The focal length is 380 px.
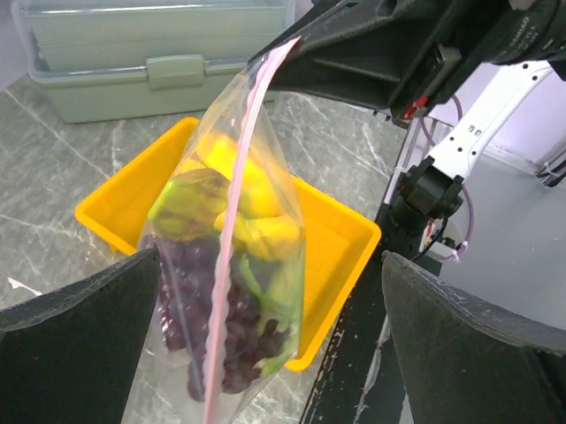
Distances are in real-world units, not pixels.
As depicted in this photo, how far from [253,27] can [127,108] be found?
25.7 centimetres

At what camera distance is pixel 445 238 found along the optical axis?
0.648 m

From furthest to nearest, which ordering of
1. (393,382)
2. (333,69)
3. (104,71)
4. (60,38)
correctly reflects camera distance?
(104,71) > (60,38) > (393,382) > (333,69)

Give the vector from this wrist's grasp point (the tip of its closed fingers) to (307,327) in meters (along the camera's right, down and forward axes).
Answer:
(0.039, 0.140, 0.371)

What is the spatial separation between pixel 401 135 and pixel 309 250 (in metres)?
0.352

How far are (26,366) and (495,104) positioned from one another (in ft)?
1.790

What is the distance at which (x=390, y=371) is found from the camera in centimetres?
51.7

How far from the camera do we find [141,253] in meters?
0.138

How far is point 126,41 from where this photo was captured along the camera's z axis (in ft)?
1.882

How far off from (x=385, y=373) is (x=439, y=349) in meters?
0.473

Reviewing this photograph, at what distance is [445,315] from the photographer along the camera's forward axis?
9.0 cm

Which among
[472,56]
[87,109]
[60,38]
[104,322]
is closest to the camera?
[104,322]

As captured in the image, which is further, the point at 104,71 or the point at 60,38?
the point at 104,71

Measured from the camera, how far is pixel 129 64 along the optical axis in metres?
0.608

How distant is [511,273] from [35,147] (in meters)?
0.828

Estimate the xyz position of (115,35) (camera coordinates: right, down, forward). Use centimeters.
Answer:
(-24.7, -26.0, 56.2)

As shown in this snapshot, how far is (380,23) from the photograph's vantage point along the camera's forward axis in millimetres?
169

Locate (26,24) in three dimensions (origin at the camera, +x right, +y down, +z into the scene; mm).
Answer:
(-349, -255, 517)

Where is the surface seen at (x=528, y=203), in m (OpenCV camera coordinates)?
(0.479, -0.016, 0.735)

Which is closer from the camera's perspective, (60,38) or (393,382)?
(393,382)

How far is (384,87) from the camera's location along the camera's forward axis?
0.213 meters

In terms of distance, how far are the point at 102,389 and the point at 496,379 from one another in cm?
9.7

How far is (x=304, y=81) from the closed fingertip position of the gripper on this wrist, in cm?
10.8

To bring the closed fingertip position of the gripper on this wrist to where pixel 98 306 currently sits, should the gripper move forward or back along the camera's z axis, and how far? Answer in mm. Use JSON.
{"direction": "back", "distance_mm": 48}

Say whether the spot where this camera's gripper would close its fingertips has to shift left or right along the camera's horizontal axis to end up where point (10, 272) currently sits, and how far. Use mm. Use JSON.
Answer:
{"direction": "left", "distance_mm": 367}

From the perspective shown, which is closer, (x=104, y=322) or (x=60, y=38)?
(x=104, y=322)

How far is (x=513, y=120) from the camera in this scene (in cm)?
75.3
